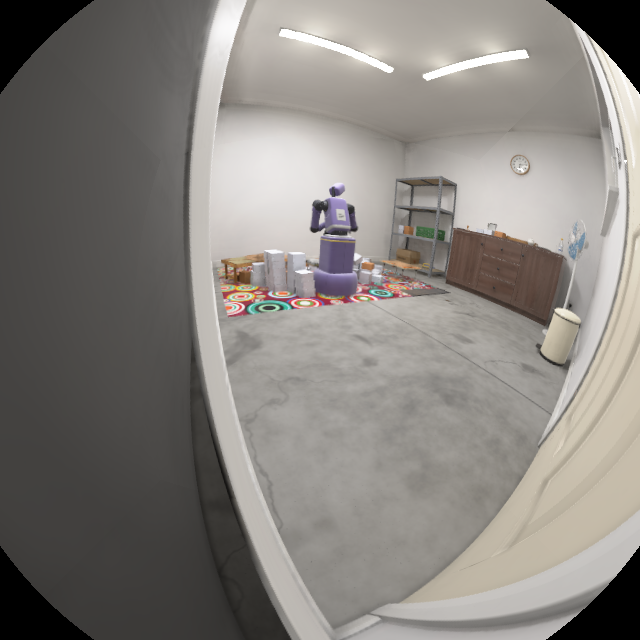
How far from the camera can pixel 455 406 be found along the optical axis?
2.740 feet

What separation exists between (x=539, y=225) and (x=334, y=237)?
8.883ft

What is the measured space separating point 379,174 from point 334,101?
1.649 meters

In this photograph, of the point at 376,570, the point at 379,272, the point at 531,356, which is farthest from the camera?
the point at 379,272

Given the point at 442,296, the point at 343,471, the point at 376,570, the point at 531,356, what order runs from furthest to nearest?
1. the point at 442,296
2. the point at 531,356
3. the point at 343,471
4. the point at 376,570

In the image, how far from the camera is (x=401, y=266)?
2804 millimetres

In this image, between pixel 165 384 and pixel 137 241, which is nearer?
pixel 137 241

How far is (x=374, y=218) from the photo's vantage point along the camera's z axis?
3927 millimetres

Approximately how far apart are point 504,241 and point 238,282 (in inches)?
122.65

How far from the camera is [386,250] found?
431.9 cm

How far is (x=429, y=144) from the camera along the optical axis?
3.077 m

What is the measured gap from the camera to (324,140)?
297.2 centimetres

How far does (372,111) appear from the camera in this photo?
2444 millimetres

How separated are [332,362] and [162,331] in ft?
2.552

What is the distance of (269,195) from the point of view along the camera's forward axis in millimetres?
3028

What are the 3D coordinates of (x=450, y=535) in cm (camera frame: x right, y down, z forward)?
(33.7, 55.6, 35.8)

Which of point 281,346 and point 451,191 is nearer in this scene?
point 281,346

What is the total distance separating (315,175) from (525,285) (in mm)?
3272

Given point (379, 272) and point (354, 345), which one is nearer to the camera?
point (354, 345)

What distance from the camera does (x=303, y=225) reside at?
344.0cm

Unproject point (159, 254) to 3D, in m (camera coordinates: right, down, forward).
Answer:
(-0.474, -0.193, 0.567)

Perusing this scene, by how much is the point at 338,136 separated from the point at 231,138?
1.704 m

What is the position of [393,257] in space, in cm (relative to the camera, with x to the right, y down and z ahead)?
(146.7, -124.7, 444.7)
